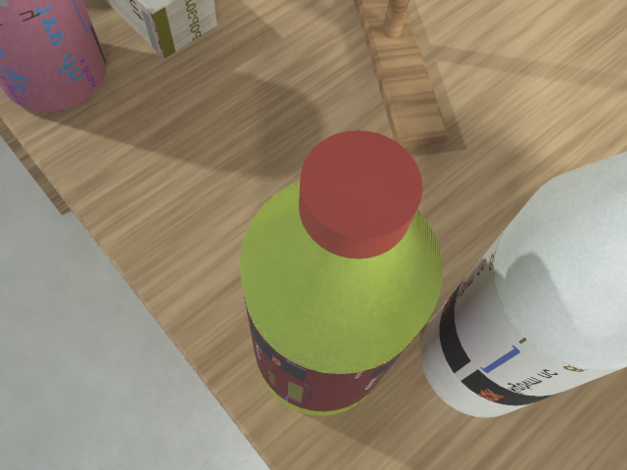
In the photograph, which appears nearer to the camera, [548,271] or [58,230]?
[548,271]

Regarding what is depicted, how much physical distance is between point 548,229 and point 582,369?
5.2 centimetres

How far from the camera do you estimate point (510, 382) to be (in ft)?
0.729

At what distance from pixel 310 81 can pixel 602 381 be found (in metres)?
0.237

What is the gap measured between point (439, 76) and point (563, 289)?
24.4 centimetres

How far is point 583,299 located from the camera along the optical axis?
0.159 m

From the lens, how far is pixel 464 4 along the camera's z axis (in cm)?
40.3

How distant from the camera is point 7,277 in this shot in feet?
4.149

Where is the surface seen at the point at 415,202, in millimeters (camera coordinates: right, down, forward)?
(25, -8, 142)

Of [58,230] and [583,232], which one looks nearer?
[583,232]

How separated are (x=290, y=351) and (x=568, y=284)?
83 mm

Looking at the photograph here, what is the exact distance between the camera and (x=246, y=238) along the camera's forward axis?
0.626ft

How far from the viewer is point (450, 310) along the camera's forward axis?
251 millimetres

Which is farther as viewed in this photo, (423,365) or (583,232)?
(423,365)

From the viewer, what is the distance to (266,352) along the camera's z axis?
0.690 feet

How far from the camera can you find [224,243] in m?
0.321

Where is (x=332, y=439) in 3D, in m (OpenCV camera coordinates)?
(0.009, 0.098, 0.282)

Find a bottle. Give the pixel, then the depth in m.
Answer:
(338, 283), 0.160 m
